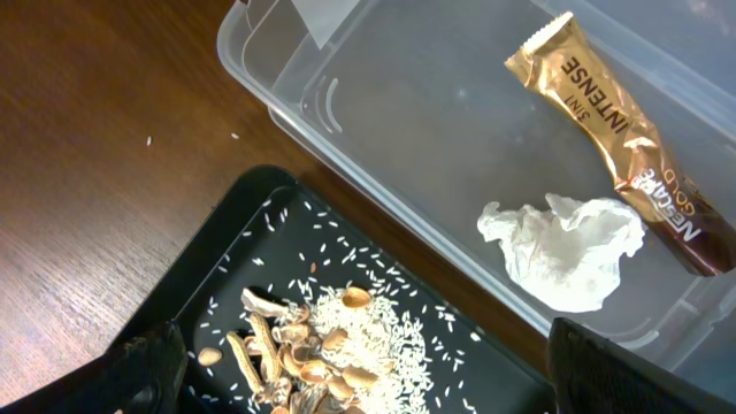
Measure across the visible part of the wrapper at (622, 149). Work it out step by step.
Actual span ≈ 18.2 cm
Opposite edges: (535, 33), (716, 275)
Apparent span = √((716 − 535)² + (275 − 33)²) = 302 px
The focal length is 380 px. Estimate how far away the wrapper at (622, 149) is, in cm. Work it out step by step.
Distance = focal length × actual span ÷ apparent span = 380 × 18.2 ÷ 302 = 22.9 cm
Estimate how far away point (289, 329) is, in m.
0.266
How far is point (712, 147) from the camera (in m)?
0.246
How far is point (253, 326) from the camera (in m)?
0.269
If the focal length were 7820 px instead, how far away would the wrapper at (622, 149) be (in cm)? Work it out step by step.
Distance = focal length × actual span ÷ apparent span = 7820 × 18.2 ÷ 302 = 471.3 cm
